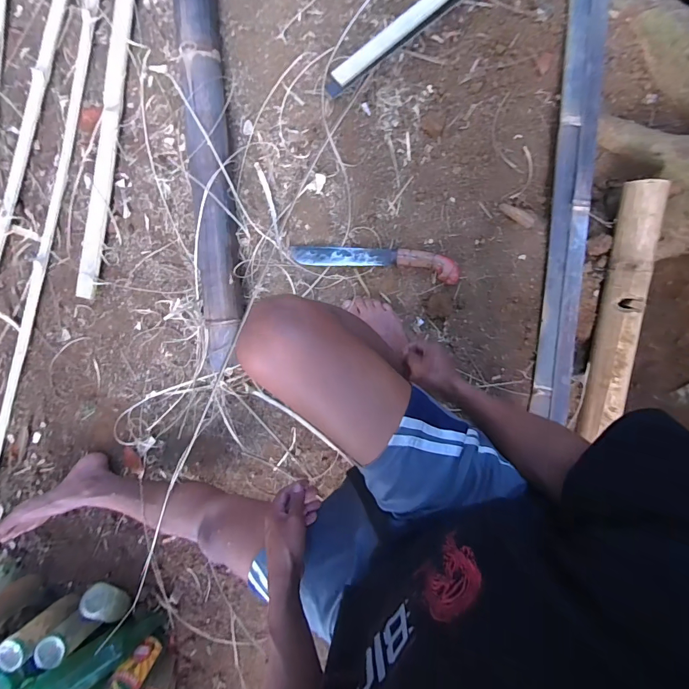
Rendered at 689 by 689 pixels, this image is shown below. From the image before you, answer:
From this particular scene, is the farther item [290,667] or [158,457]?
[158,457]

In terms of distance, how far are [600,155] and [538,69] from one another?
8.37 inches

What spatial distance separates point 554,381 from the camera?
787 millimetres

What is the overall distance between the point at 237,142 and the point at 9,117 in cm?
52.2

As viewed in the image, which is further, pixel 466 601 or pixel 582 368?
pixel 582 368

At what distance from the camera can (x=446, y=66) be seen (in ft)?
2.528

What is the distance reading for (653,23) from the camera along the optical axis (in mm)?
685

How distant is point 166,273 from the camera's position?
34.79 inches

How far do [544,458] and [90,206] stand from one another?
3.215 feet

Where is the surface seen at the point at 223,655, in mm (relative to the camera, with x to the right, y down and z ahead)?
(-303, 773, 1024)

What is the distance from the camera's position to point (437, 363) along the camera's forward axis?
2.041ft

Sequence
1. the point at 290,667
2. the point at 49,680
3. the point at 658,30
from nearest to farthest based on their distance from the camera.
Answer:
the point at 290,667, the point at 658,30, the point at 49,680

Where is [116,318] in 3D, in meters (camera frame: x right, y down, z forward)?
(-0.526, -0.063, 0.915)

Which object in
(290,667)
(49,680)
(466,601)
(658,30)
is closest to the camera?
(466,601)

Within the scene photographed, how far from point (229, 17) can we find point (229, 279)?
52.8 cm

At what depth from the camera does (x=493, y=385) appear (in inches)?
32.24

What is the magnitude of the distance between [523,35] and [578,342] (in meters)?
0.616

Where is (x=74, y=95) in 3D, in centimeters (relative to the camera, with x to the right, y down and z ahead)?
(-57.9, -53.5, 82.8)

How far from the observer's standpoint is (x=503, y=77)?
0.753 m

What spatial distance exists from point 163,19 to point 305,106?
341 mm

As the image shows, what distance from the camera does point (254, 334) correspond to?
42.5 centimetres

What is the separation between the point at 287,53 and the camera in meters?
0.778

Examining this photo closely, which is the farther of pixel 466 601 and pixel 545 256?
pixel 545 256
